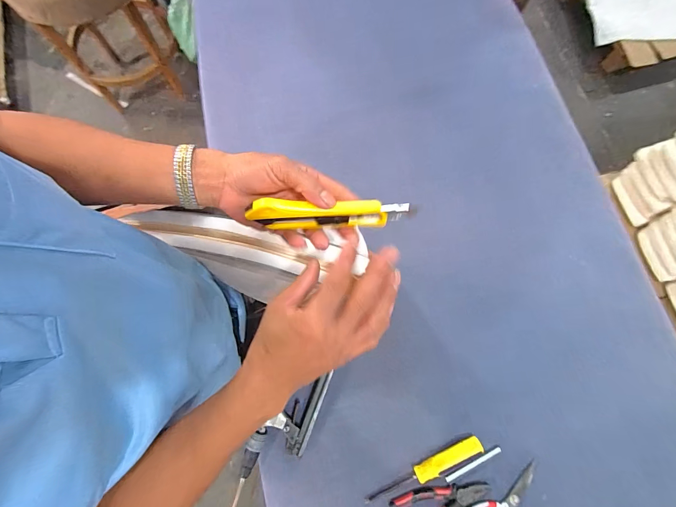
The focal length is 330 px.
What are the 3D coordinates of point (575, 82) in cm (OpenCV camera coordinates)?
(113.3, -81.6, 158.2)

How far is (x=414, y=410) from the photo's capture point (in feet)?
1.85

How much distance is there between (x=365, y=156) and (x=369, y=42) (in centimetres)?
28.4

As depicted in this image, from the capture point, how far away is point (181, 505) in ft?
0.96

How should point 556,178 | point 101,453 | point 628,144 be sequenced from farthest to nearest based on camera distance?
point 628,144 > point 556,178 > point 101,453

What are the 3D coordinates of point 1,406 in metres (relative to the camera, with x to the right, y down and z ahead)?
(-0.170, 0.077, 0.168)

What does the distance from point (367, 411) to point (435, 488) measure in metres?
0.15

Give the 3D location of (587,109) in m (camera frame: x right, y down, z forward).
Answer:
(1.168, -0.676, 1.555)

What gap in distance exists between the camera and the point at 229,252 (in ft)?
1.44

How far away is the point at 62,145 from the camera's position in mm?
306

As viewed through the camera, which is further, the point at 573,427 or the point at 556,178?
the point at 556,178

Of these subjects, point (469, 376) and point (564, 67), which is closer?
point (469, 376)

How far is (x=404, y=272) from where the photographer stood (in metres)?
0.59

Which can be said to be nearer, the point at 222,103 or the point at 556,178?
the point at 556,178

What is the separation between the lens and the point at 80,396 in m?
0.21

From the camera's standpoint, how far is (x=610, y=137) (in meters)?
1.50

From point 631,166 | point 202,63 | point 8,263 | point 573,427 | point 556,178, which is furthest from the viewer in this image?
point 631,166

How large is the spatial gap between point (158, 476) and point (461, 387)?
0.47 meters

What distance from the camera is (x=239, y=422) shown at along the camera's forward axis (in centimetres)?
29.2

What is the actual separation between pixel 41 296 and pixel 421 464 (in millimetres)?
552

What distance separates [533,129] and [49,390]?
2.781 feet

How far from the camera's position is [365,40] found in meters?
0.76

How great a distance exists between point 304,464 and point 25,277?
0.50 meters
